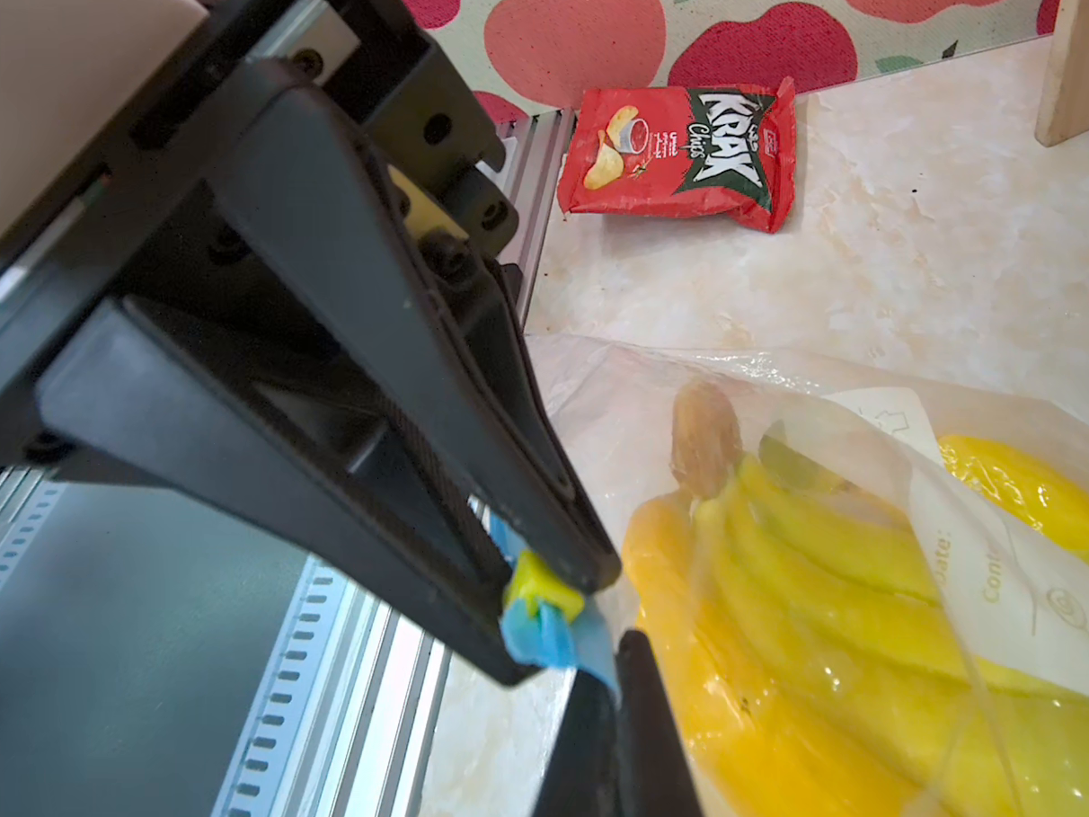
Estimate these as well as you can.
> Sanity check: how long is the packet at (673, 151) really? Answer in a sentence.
I'd guess 190 mm.
